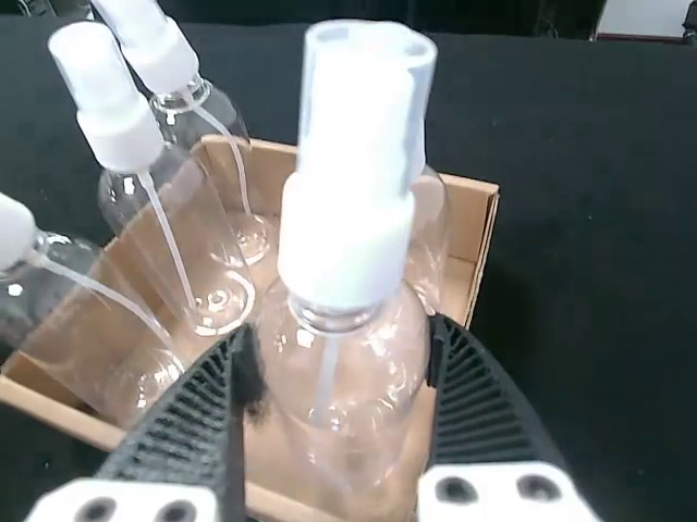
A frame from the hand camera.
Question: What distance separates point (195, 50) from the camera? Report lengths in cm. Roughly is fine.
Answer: 39

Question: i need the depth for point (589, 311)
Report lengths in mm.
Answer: 227

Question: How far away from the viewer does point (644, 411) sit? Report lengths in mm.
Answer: 198

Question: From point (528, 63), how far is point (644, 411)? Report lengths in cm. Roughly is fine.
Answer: 24

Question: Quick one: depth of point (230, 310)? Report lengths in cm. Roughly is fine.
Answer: 24

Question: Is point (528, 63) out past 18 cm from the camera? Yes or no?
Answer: Yes

